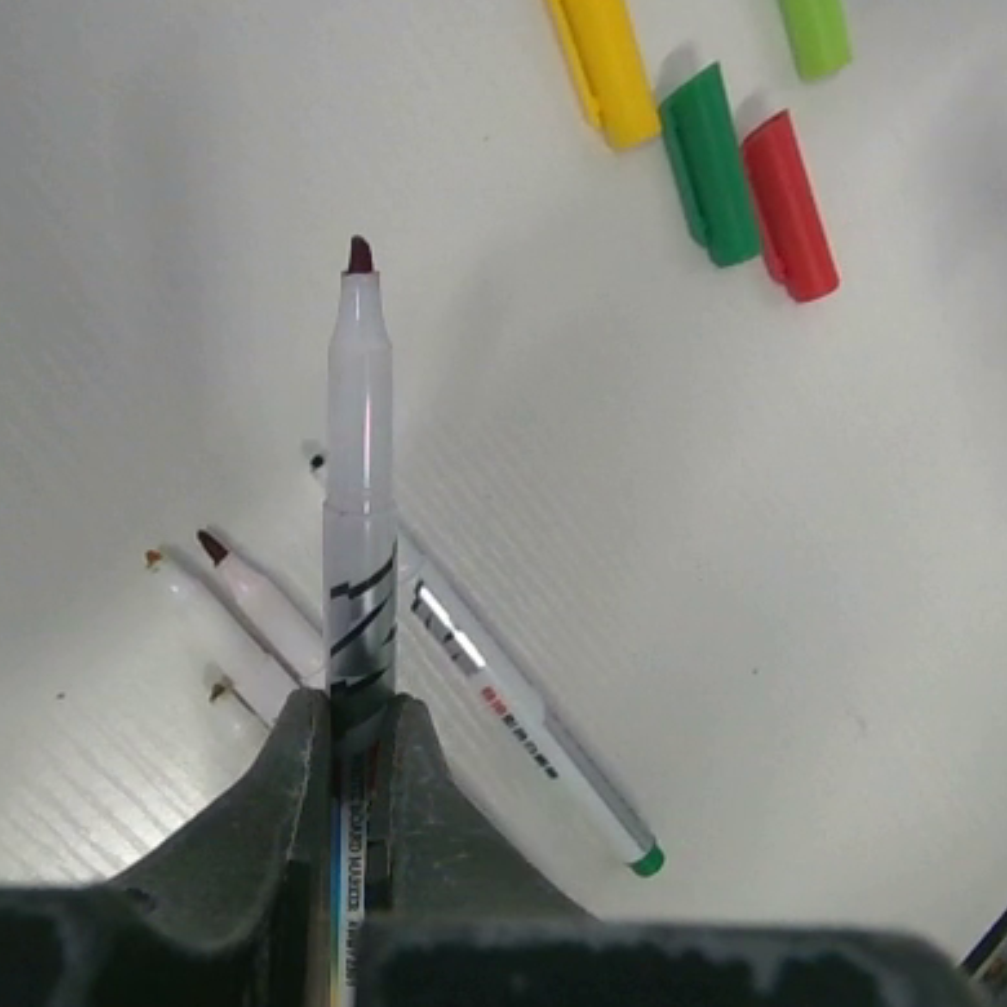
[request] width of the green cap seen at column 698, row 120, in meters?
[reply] approximately 0.014 m
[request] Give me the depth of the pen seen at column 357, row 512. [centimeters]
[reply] approximately 12.8 cm
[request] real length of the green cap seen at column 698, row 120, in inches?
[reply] approximately 1.6 in
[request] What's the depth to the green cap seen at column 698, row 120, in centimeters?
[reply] approximately 21.6 cm
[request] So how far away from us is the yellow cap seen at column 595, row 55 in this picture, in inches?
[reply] approximately 8.1 in
